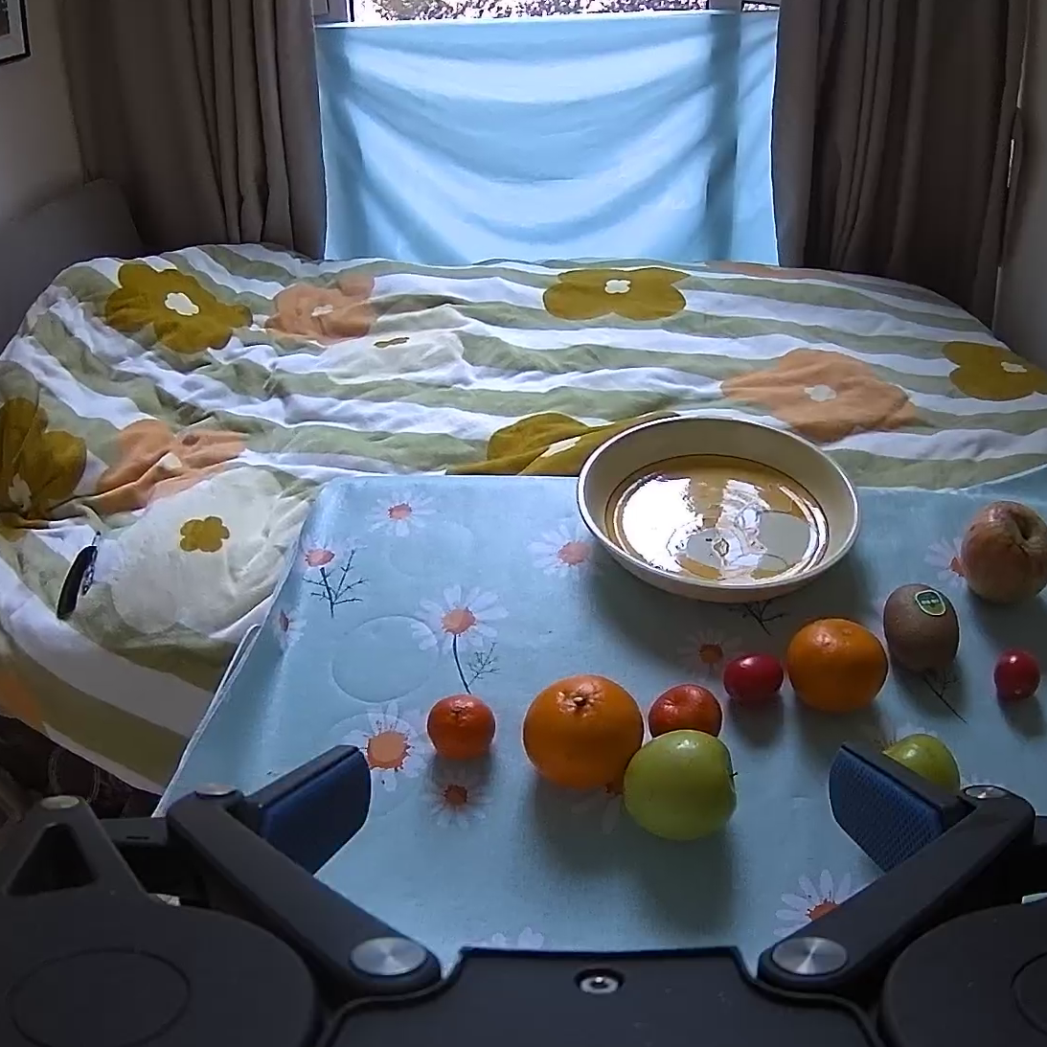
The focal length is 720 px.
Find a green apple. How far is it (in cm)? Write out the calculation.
Pixel: (682, 796)
Edges: (679, 730), (679, 840)
Size in the image = 840 − 730 = 110 px
Physical size ≈ 5.2 cm
Distance from the camera = focal length × physical size / size in the image = 720 × 5.2 / 110 = 34.0 cm
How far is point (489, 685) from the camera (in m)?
0.414
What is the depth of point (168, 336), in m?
1.063
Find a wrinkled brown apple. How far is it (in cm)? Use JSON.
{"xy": [1006, 545], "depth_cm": 41.3}
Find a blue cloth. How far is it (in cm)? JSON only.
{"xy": [554, 134], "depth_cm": 143.4}
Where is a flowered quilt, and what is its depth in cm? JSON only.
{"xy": [166, 411], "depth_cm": 100.2}
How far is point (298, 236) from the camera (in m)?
1.526
